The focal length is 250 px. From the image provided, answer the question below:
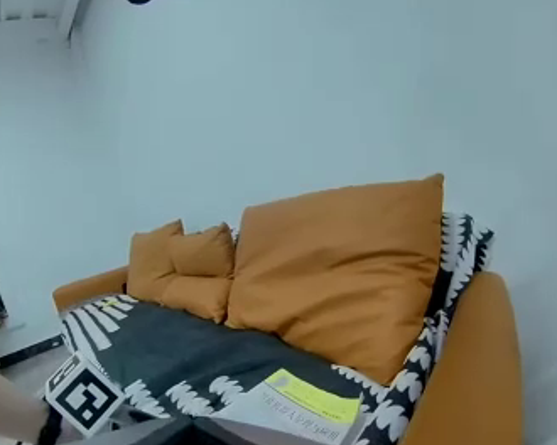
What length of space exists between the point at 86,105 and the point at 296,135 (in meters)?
2.058

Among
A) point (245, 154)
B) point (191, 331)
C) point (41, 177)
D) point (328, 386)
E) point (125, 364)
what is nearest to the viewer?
point (328, 386)

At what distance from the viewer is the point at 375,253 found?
0.504 m

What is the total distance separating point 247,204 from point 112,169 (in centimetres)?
131.0

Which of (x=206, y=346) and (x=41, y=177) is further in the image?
(x=41, y=177)

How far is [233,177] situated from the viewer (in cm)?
103.1

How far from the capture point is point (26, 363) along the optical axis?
3.578ft

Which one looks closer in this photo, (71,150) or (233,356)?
(233,356)

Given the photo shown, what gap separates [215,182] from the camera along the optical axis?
1091 mm

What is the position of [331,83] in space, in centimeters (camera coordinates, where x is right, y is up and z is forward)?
(16.7, 40.3, 76.5)

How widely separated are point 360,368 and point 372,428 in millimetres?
196

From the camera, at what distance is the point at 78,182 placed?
1.839 m

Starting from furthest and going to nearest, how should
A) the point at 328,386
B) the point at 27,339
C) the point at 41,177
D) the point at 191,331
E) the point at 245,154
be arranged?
the point at 41,177
the point at 27,339
the point at 245,154
the point at 191,331
the point at 328,386

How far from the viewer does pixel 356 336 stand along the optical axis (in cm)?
45.9

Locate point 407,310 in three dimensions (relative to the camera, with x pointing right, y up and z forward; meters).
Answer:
(0.233, -0.140, 0.436)

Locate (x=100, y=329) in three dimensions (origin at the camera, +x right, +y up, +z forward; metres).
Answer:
(-0.683, -0.398, 0.761)

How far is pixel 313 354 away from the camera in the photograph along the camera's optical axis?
1.682 ft

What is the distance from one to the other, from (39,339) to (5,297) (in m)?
0.472

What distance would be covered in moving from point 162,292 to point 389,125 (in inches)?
39.76

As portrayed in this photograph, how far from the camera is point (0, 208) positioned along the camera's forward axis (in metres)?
1.311

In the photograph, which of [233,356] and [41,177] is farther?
[41,177]

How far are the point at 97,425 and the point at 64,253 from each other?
2184 millimetres

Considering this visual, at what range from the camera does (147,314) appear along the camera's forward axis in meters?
0.867
